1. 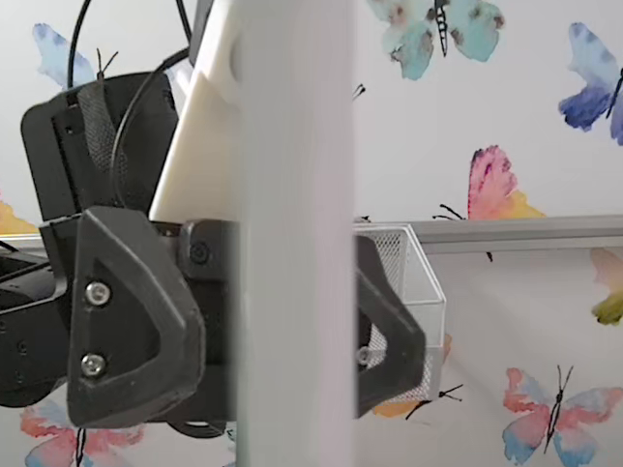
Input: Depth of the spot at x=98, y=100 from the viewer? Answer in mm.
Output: ~276 millimeters
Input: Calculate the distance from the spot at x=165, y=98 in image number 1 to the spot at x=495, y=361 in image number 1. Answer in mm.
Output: ~566 millimeters
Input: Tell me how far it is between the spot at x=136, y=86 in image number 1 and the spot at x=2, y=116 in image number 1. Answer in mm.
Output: ~458 millimeters
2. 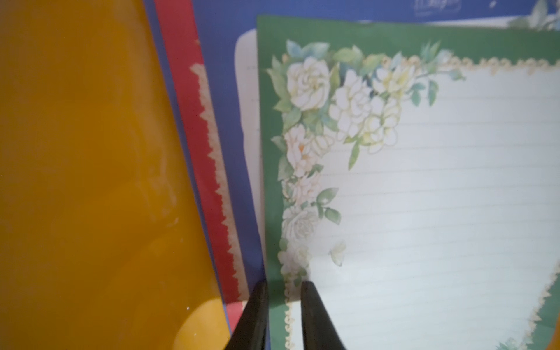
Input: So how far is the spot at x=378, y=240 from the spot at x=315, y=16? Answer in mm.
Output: ~84 millimeters
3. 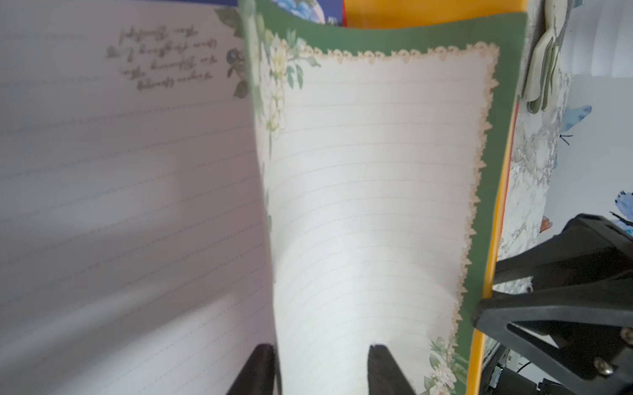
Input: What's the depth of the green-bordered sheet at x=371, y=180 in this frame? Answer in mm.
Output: ~121 millimeters
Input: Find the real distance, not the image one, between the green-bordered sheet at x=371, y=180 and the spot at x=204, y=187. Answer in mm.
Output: ~67 millimeters
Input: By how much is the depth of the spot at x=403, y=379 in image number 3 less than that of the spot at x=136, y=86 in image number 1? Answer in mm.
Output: 204 millimeters
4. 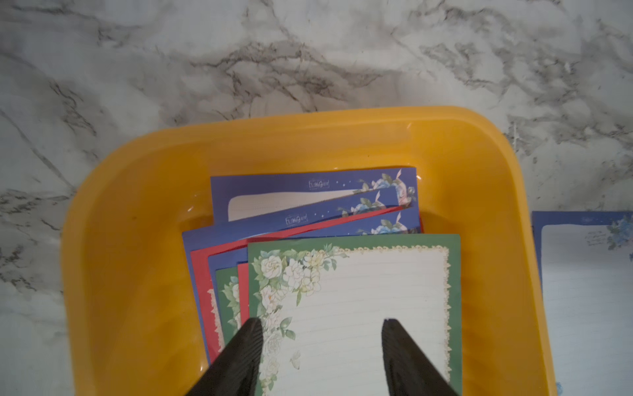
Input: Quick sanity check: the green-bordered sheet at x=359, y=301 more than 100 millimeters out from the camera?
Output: yes
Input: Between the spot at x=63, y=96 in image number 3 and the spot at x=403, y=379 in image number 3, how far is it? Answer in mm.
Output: ~110 millimeters
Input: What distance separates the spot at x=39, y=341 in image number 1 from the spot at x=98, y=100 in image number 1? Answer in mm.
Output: ~99 millimeters
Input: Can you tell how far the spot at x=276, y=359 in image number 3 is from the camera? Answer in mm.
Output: ~103 millimeters
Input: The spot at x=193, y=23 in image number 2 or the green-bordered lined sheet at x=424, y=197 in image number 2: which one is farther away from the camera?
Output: the green-bordered lined sheet at x=424, y=197 in image number 2
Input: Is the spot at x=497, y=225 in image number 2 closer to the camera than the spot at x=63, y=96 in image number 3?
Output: no
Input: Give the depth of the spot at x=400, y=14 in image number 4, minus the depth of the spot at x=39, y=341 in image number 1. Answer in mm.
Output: -61 millimeters
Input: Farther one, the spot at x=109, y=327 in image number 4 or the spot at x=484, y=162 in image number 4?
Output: the spot at x=484, y=162 in image number 4
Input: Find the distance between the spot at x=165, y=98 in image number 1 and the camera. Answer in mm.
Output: ~283 millimeters
